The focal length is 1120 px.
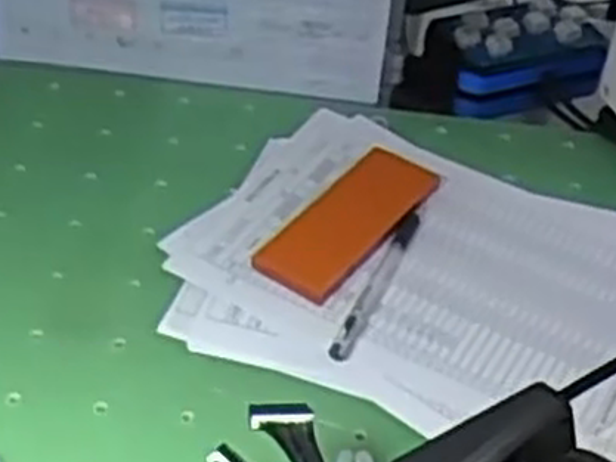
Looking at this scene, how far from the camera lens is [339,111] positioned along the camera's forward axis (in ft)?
2.81

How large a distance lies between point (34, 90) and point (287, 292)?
0.902 feet

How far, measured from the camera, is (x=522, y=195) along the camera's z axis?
2.642 feet

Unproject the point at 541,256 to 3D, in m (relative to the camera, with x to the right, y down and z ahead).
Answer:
(0.161, 0.017, 0.764)

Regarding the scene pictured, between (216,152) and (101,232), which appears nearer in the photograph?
(101,232)

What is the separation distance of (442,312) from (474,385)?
0.06 metres

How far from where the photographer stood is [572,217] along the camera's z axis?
0.79 m

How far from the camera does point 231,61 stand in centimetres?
85.3

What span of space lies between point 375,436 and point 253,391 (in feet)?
0.25

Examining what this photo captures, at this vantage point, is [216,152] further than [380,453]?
Yes

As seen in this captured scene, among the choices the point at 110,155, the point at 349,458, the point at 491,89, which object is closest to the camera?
the point at 349,458

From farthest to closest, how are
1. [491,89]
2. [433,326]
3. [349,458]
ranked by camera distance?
1. [491,89]
2. [433,326]
3. [349,458]

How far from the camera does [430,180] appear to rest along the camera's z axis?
2.609ft

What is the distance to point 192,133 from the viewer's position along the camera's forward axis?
834mm

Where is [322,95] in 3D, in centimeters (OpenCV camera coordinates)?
(1.2, -10.5, 86.9)

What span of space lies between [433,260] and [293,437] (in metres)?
0.25

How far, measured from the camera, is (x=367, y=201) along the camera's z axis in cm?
76.4

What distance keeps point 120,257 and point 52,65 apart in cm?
20.6

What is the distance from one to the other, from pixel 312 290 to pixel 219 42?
24.2 centimetres

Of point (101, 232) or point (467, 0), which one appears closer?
point (101, 232)

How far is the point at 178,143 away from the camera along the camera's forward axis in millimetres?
824

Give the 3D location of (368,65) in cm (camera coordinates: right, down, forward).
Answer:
(4.7, -12.7, 85.8)

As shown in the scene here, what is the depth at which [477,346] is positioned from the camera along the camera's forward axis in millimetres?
688
